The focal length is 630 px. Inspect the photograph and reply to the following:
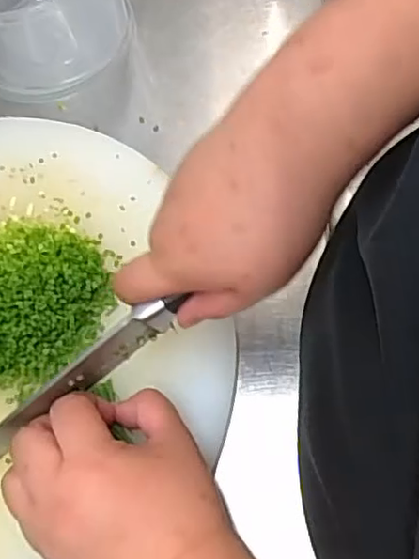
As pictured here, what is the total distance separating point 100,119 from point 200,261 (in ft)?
0.826

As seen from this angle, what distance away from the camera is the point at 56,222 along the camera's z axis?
43.4 cm

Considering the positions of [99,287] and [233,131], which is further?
[99,287]

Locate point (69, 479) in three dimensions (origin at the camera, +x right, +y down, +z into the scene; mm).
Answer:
(-66, 93, 303)

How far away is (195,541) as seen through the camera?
0.986 feet

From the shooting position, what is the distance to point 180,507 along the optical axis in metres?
0.307

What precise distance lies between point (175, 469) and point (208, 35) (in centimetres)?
37.1

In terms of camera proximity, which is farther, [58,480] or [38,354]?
[38,354]

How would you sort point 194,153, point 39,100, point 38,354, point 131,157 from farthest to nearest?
point 39,100 → point 131,157 → point 38,354 → point 194,153

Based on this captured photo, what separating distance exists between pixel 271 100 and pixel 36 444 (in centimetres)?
20.4

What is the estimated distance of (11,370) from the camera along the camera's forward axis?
38.8 centimetres

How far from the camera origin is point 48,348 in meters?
0.389

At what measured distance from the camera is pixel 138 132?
1.589 feet

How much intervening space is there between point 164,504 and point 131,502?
0.052 feet

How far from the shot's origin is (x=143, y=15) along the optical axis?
0.540 m

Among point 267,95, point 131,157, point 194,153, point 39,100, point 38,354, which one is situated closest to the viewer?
point 267,95

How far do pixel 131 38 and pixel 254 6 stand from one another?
0.110m

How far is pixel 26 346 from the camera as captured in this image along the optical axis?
1.269ft

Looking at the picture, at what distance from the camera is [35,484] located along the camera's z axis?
311mm

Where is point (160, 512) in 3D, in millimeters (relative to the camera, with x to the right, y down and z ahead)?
(-23, 109, 303)

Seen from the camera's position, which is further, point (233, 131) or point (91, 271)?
point (91, 271)

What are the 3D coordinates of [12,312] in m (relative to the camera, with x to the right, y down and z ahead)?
(-0.119, 0.019, 0.385)

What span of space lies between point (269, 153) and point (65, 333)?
19.6 centimetres
